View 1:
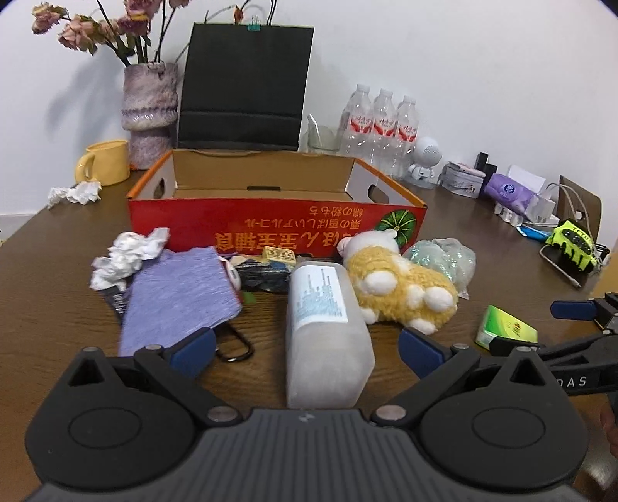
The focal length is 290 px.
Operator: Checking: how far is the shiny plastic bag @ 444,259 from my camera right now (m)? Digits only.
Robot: 0.268
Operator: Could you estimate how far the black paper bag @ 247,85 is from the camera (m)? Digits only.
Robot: 0.489
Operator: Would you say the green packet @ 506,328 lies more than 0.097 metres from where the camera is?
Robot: Yep
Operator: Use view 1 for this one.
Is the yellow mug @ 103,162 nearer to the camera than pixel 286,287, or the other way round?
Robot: pixel 286,287
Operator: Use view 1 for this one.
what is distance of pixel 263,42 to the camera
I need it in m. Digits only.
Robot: 0.449
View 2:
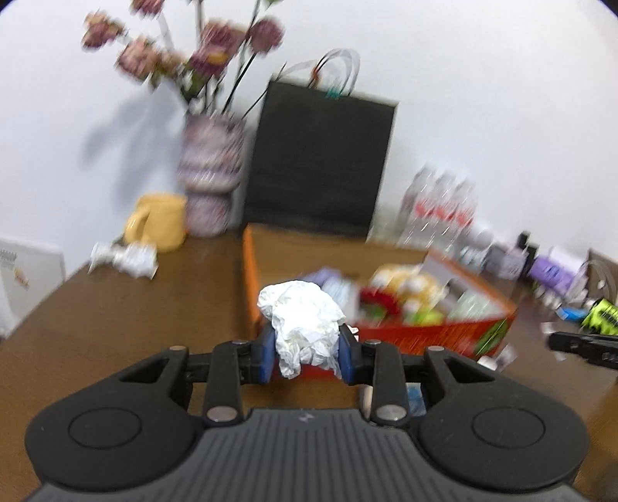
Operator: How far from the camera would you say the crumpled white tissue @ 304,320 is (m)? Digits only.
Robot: 0.140
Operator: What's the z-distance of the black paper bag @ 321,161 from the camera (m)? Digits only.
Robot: 0.519
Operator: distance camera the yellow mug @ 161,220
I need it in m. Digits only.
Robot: 0.425
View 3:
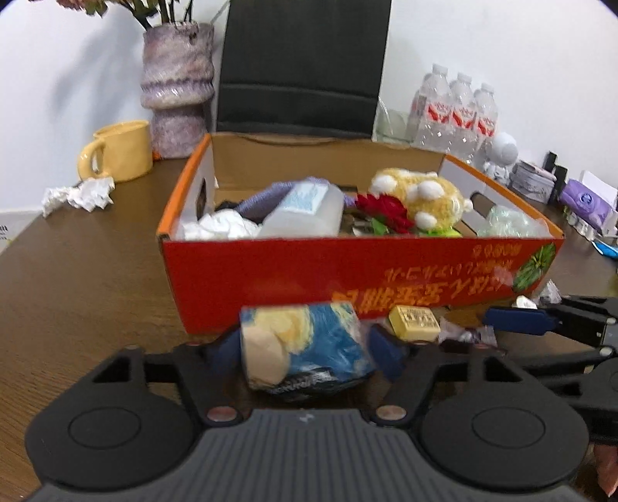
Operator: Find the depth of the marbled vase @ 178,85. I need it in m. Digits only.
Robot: 0.358
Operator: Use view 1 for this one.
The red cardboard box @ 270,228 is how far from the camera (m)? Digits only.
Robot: 0.287
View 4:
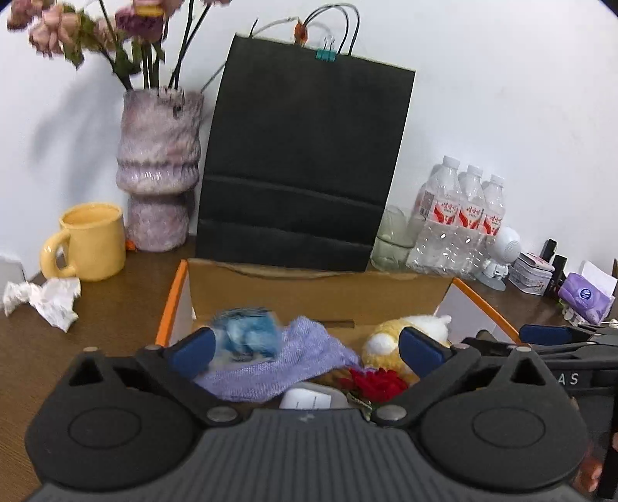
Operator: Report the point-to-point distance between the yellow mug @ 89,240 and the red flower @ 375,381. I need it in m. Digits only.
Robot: 0.341
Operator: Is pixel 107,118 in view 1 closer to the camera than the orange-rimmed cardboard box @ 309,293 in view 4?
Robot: Nope
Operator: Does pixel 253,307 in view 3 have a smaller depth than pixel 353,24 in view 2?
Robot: Yep
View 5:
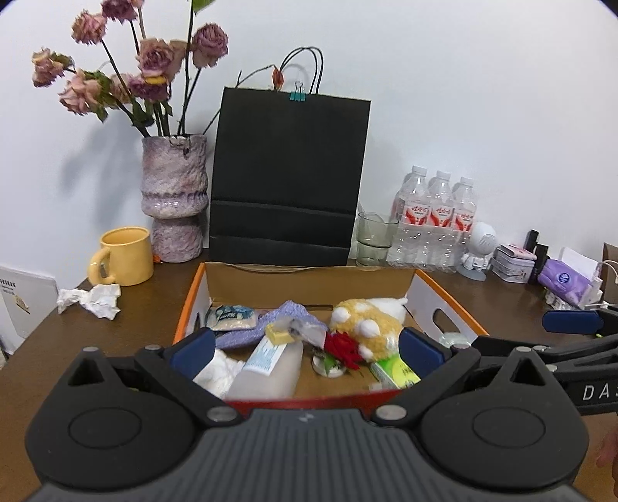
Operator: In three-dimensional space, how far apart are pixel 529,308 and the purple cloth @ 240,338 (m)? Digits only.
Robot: 0.596
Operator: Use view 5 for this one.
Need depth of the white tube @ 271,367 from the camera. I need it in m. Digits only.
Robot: 0.222
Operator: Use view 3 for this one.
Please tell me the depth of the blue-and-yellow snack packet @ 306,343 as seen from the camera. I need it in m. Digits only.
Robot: 0.128
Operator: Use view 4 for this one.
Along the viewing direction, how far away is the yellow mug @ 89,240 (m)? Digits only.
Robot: 0.274
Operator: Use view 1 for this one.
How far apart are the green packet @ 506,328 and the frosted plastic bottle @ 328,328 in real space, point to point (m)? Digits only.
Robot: 0.203
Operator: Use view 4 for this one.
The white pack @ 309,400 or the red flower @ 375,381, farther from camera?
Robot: red flower
